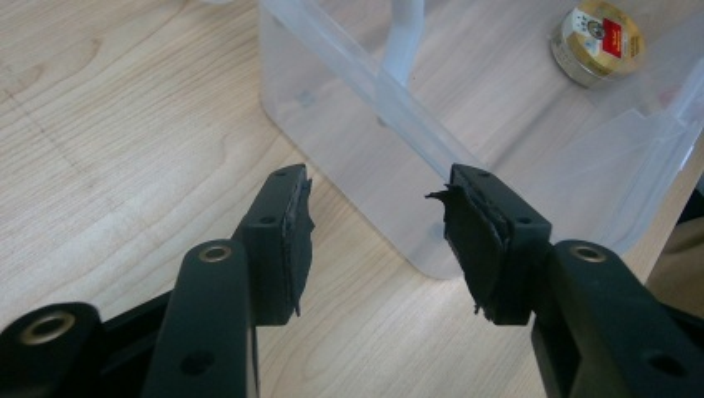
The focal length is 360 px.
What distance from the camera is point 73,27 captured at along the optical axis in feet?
0.706

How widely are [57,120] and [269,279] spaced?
19.4 centimetres

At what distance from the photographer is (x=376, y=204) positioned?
0.201m

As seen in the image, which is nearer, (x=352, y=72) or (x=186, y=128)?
(x=352, y=72)

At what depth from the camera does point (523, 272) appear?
0.080m

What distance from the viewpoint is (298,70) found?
0.167 meters

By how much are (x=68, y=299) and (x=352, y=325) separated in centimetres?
13.9

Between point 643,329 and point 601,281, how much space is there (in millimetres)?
11

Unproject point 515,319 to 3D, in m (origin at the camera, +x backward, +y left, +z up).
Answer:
(-0.085, -0.039, -0.029)

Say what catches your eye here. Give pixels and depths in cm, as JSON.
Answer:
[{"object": "tin can", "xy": [600, 40], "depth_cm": 28.0}]

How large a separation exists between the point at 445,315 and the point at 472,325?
0.017 meters

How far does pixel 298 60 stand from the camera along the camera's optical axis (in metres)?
0.162

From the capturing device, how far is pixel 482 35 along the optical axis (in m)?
0.288

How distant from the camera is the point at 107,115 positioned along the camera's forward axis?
20.3cm

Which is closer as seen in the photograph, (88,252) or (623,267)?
(623,267)

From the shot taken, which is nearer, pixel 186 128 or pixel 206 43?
pixel 186 128

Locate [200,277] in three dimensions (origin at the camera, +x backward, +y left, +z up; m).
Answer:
(-0.067, 0.028, -0.015)

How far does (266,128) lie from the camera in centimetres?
22.1
